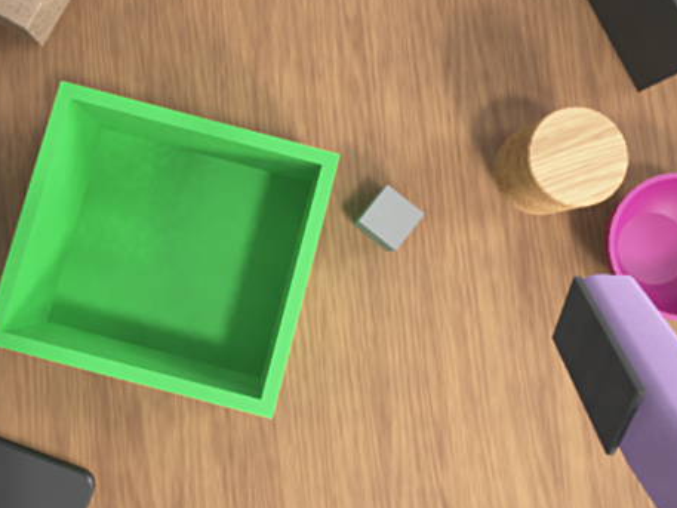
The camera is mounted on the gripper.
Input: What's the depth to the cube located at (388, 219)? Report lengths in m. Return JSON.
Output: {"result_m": 0.409}
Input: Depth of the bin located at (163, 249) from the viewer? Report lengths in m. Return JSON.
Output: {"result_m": 0.417}
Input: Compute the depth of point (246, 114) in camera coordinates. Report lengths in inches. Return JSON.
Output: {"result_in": 16.9}
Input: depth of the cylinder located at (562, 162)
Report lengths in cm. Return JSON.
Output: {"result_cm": 39.1}
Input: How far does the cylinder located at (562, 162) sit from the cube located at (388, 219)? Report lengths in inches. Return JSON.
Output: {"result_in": 4.1}
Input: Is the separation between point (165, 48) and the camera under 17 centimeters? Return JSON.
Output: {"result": false}
